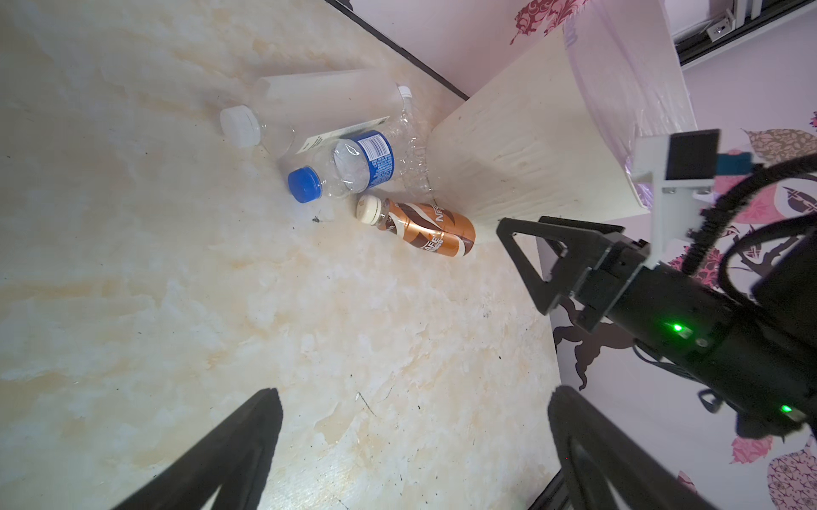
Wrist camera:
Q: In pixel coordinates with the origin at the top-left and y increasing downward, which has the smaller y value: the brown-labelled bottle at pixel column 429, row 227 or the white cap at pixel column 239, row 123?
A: the white cap
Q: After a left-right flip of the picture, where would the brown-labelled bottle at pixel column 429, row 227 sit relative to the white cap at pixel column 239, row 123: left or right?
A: left
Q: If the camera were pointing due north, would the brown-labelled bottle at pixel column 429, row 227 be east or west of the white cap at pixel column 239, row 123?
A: east
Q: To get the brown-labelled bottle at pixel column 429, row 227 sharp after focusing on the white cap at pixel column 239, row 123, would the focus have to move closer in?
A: no
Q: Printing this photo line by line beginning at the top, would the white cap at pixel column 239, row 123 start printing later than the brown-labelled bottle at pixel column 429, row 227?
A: no
